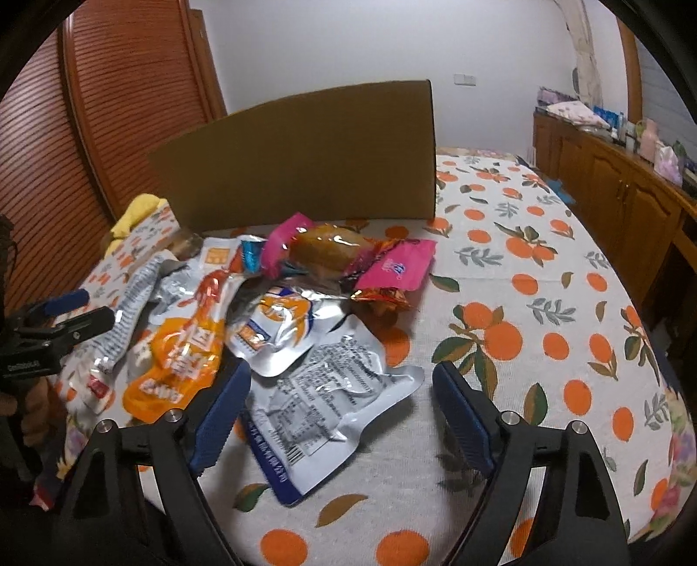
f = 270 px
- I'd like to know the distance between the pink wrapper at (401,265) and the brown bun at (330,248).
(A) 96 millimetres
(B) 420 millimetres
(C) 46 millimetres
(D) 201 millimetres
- C
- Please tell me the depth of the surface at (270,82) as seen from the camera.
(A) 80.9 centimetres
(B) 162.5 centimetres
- B
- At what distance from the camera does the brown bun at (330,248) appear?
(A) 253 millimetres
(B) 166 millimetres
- B
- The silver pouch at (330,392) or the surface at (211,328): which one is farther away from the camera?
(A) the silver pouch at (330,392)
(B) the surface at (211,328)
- B
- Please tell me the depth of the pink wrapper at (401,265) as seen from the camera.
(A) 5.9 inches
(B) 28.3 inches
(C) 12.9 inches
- A
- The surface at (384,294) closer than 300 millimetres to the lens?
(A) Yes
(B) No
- A
